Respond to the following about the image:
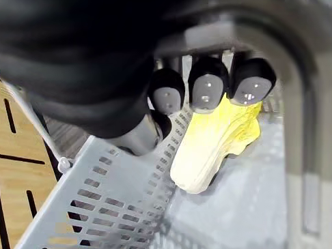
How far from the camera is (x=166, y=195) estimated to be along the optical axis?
0.341 meters

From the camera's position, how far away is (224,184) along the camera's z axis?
312mm

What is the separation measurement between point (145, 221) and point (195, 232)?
0.078 metres

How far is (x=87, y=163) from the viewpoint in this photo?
0.803 feet

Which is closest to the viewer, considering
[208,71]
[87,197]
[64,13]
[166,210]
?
[64,13]

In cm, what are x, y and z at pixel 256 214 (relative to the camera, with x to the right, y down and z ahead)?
(12.1, 12.0, 27.4)

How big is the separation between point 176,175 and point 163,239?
0.110 metres

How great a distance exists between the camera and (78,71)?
5.6 centimetres

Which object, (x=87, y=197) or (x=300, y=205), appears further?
(x=87, y=197)

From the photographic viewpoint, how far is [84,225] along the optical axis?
10.01 inches

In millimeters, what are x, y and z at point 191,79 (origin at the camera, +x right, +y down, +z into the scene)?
(12, -22, 100)

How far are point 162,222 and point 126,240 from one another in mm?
67

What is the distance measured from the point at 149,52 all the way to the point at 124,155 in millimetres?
225

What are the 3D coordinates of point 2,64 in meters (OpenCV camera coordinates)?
(-0.043, -0.016, 0.055)

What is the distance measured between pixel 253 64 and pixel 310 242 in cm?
7.1

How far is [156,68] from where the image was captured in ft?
0.325

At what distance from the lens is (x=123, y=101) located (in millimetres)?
70

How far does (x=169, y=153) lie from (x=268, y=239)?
0.172 m

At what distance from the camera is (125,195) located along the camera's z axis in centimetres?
28.6

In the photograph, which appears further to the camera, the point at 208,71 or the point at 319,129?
the point at 208,71

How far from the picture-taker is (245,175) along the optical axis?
298mm

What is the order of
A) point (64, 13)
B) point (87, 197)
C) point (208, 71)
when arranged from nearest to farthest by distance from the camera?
point (64, 13) → point (208, 71) → point (87, 197)
